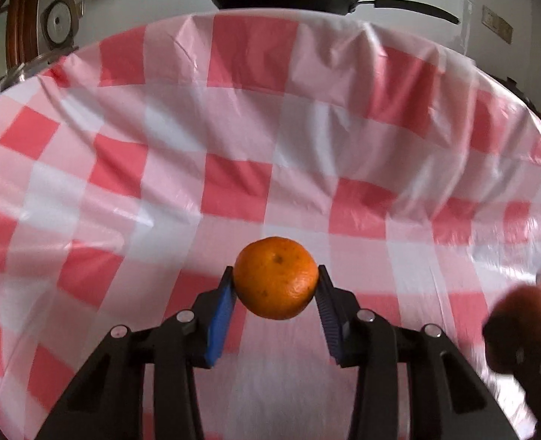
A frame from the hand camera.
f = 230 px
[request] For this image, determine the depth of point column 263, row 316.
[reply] Looks like 4.0 inches.
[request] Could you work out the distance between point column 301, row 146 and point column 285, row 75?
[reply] I'd say 2.2 inches.
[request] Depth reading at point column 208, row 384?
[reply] It's about 4.2 inches away.
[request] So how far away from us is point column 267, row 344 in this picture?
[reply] 5.1 inches or so.
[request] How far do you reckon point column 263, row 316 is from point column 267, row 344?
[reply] Somewhere around 1.7 inches.
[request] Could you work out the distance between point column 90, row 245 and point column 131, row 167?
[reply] My estimate is 3.0 inches.
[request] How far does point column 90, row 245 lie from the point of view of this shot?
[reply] Approximately 5.9 inches.
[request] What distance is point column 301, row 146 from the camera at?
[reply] I'd estimate 6.5 inches.
